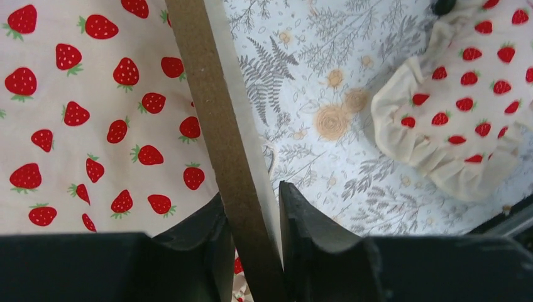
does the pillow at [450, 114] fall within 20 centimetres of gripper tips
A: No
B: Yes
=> A
